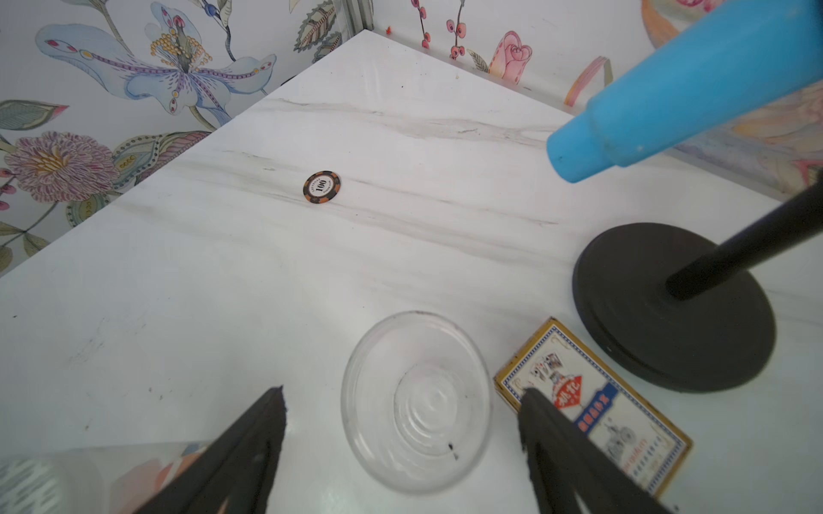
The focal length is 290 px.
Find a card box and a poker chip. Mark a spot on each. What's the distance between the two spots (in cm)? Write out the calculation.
Card box: pixel (591, 414), depth ≈ 16.6 cm
Poker chip: pixel (320, 187), depth ≈ 30.8 cm
Difference in the image plane ≈ 24.7 cm
Depth difference = 30.8 - 16.6 = 14.2 cm
Distance = √(difference in the image plane² + depth difference²) = √(24.7² + 14.2²) = 28.5 cm
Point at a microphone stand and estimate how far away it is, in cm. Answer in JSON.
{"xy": [668, 312], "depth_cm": 18.7}
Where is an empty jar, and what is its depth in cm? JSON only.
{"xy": [416, 401], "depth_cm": 19.8}
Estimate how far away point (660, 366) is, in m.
0.175
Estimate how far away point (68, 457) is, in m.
0.102
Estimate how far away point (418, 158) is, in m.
0.308
